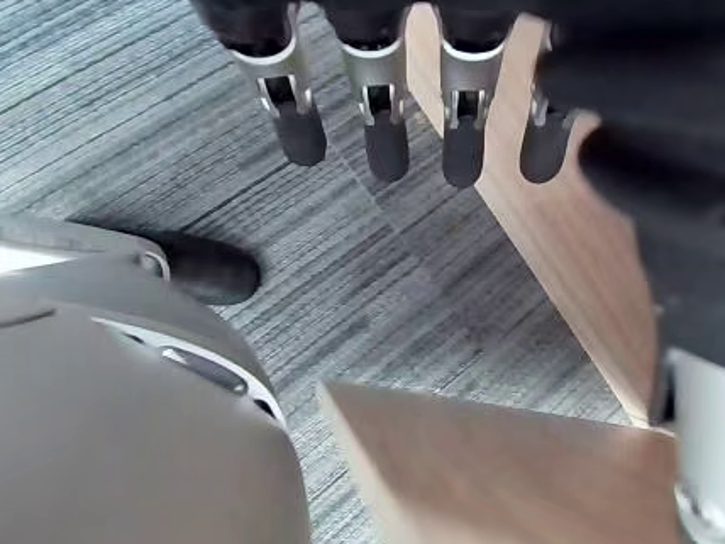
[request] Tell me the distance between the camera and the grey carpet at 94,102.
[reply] 57.0cm
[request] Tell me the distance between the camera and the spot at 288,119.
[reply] 16.1cm
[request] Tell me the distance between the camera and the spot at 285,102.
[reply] 15.3cm
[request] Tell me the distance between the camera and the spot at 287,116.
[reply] 16.0cm
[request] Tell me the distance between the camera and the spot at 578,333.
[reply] 63.8cm
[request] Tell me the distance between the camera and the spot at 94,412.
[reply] 13.5cm
